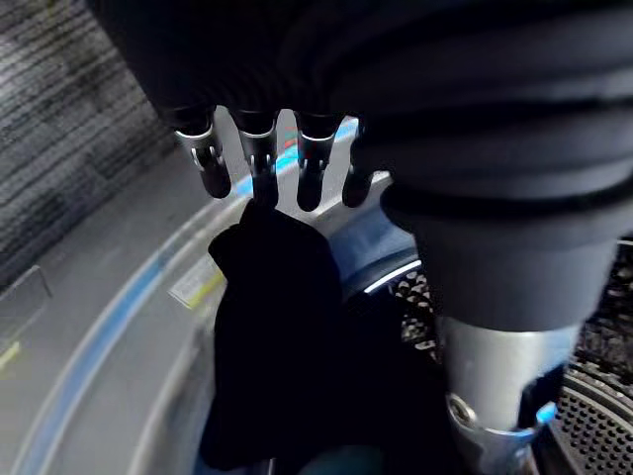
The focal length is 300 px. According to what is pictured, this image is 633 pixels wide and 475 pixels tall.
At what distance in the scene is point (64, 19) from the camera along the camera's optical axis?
29.5cm

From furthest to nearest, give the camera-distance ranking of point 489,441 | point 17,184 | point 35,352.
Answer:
point 17,184 > point 35,352 > point 489,441

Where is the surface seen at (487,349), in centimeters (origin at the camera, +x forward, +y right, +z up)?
(7.1, 3.8, -2.4)

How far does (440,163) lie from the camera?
53 millimetres

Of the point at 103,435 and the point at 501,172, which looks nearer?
the point at 501,172

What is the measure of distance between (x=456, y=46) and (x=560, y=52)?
0.042 feet

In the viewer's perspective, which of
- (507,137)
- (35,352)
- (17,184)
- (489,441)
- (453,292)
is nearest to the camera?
(507,137)

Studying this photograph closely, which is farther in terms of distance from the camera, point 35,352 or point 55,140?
point 55,140

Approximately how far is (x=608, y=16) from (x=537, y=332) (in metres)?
0.055

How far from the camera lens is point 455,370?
0.081m

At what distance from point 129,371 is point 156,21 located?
197 mm

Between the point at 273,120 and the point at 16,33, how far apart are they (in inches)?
13.20

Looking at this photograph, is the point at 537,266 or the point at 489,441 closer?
the point at 537,266

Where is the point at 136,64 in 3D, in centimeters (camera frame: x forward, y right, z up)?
(6.9, -4.3, 4.2)

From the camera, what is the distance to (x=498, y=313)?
6.3cm

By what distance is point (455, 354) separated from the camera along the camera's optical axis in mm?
77

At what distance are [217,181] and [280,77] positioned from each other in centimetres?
9.5

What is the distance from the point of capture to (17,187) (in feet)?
1.088

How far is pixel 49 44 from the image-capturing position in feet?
0.959

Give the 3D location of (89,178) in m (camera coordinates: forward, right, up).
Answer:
(0.374, -0.292, 0.085)

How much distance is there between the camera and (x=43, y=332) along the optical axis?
0.236 metres

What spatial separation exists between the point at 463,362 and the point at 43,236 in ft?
1.535

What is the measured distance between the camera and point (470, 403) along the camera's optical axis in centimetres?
8.5
